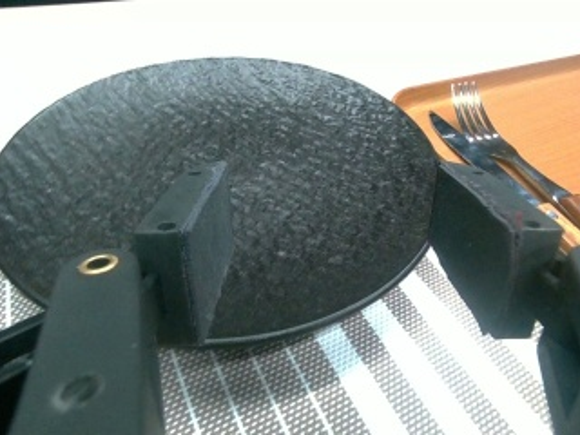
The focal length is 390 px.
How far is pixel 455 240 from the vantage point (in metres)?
0.10

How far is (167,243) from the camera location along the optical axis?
7.7 centimetres

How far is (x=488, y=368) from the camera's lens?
17.5 centimetres

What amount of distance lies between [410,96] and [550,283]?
26.9 centimetres

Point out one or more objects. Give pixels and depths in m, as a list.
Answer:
- wooden-handled fork (508, 154): 0.258 m

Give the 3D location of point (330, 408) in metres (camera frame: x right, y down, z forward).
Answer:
(0.017, 0.081, 0.165)

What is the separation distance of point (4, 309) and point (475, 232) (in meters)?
0.21

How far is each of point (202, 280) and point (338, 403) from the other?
0.11 metres

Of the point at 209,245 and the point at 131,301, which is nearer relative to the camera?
the point at 131,301

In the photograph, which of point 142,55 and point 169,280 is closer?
point 169,280

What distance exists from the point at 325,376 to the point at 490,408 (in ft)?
0.24

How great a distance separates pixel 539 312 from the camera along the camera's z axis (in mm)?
77

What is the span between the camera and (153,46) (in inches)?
15.19

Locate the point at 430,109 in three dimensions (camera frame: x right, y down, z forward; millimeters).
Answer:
(113, -87, 310)

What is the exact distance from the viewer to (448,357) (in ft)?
0.58

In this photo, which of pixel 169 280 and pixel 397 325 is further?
pixel 397 325

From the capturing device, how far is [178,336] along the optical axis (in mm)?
82

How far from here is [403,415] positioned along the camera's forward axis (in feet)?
0.54
